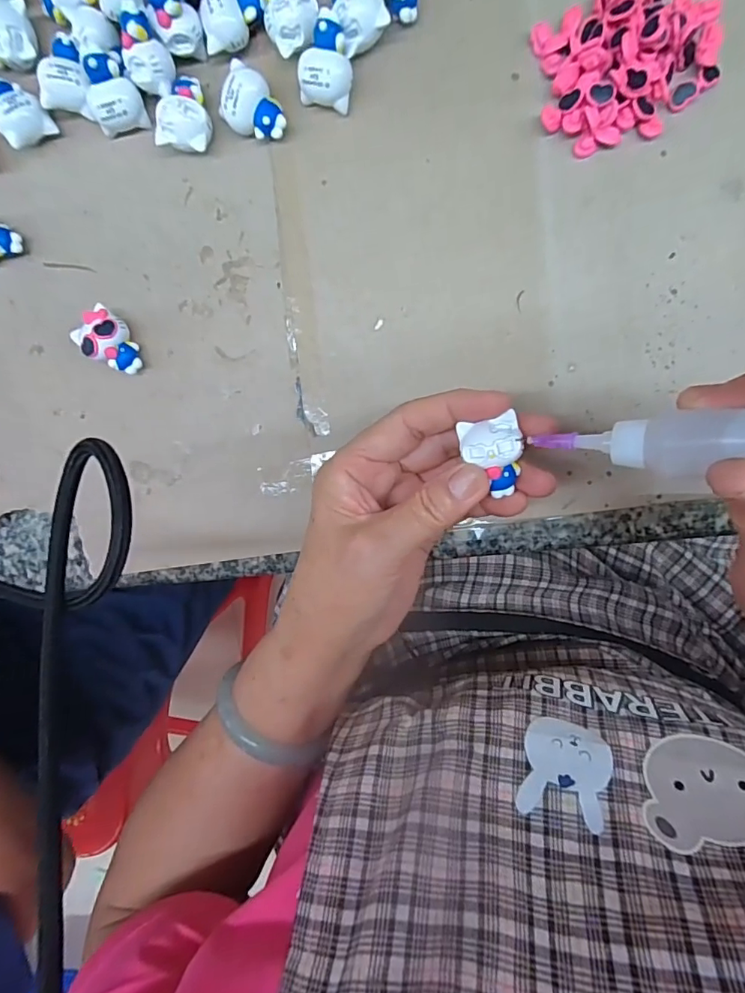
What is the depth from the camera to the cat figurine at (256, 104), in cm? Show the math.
Edges: (240, 60), (240, 136)
Actual size across the line of sight ~ 3.7 cm
Size in pixels = 136 - 60 = 76 px
Focal length ~ 500 px
Depth = focal length * actual size / size in pixels = 500 * 3.7 / 76 = 24.3 cm
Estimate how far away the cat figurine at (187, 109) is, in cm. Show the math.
Edges: (185, 75), (186, 153)
Actual size across the line of sight ~ 3.9 cm
Size in pixels = sqrt((186 - 185)**2 + (153 - 75)**2) = 78 px
Depth = focal length * actual size / size in pixels = 500 * 3.9 / 78 = 25.0 cm
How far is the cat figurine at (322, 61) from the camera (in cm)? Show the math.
Edges: (325, 8), (325, 108)
Actual size across the line of sight ~ 4.7 cm
Size in pixels = 108 - 8 = 100 px
Depth = focal length * actual size / size in pixels = 500 * 4.7 / 100 = 23.5 cm
